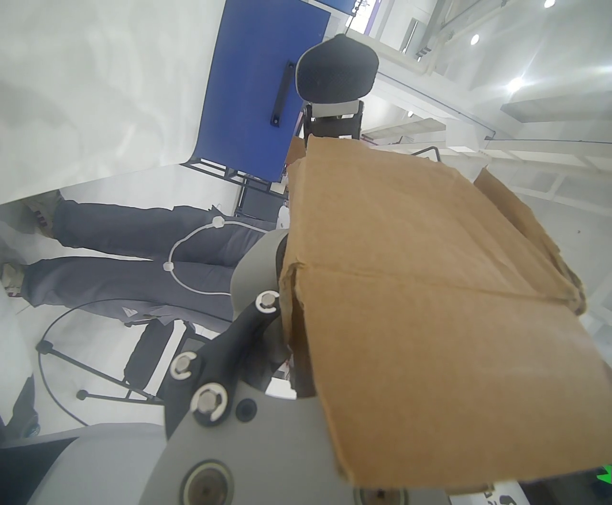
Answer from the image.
(1) Depth to the surface at [114, 274], please. Answer in centimetres. Leave out the unit.
Solution: 66.9
(2) Give me the depth of the surface at [161, 232]. Answer in centimetres. Leave out the unit.
Solution: 78.0
(3) In the actual world, the surface at [286, 112] is how far from the surface at [126, 200] (centimetres)? Leave out the unit.
Solution: 118.3
(4) What's the camera depth reading for the surface at [126, 200] (centimetres)? Leave out the unit.
Solution: 126.4
(5) Could you estimate how far the surface at [181, 189] is from the camera (centimetres)? Leave out the unit.
Solution: 197.8
